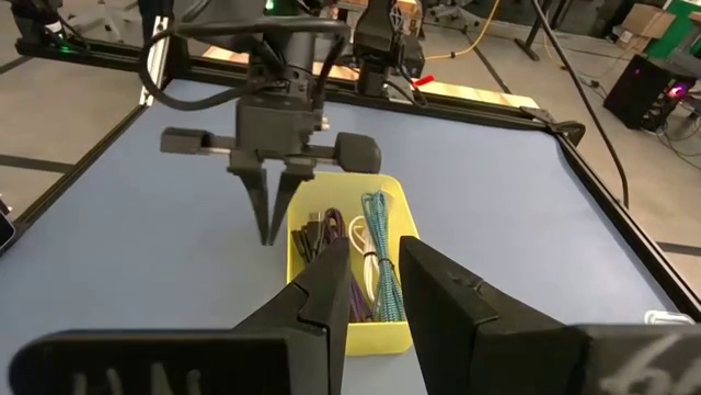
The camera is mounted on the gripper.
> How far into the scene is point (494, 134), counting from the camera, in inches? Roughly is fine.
25 in
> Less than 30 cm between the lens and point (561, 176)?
no
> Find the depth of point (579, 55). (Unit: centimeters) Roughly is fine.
378 cm
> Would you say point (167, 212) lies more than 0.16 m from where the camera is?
yes
